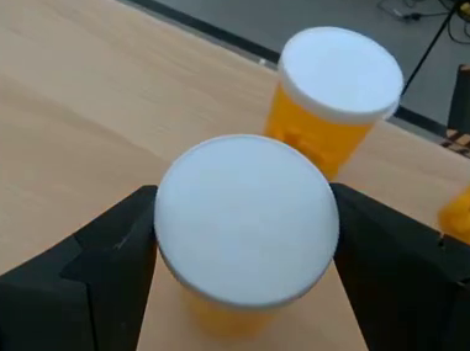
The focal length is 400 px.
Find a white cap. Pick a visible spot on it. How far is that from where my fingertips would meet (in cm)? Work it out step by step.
Where the fingertips would meet: at (240, 199), depth: about 10.9 cm
White cap: at (244, 219), depth: about 9.1 cm
Ahead = object depth - fingertip depth = 9.1 - 10.9 = -1.8 cm
Right of the fingertips: about -0.1 cm
Down from the fingertips: about 0.2 cm
Straight-line distance = sqrt(ahead^2 + right^2 + down^2) = sqrt((-1.8)^2 + (-0.1)^2 + 0.2^2) = 1.8 cm
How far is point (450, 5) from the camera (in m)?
2.130
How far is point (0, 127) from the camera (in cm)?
19.3
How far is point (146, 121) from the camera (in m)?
0.203
